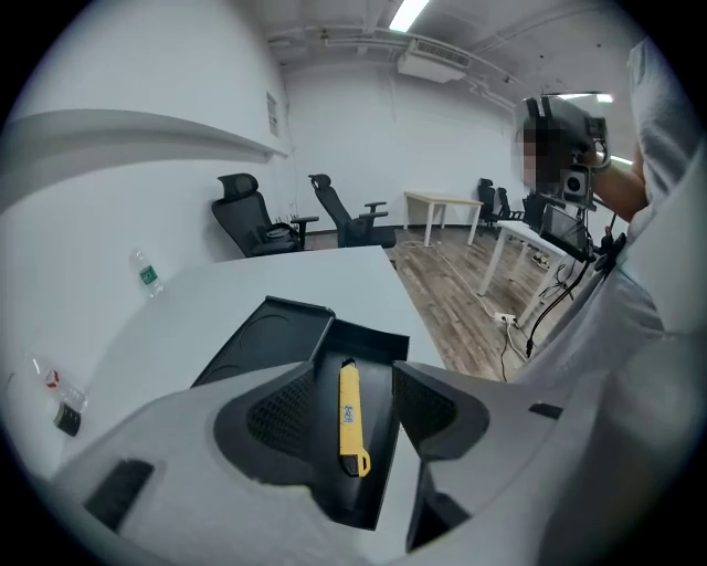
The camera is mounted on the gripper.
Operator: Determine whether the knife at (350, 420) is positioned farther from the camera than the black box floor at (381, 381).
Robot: no
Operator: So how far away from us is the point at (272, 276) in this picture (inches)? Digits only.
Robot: 21.1
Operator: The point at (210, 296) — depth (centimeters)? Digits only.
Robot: 46.2
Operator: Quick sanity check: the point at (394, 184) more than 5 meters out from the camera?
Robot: no
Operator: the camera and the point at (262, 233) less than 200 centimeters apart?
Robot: yes
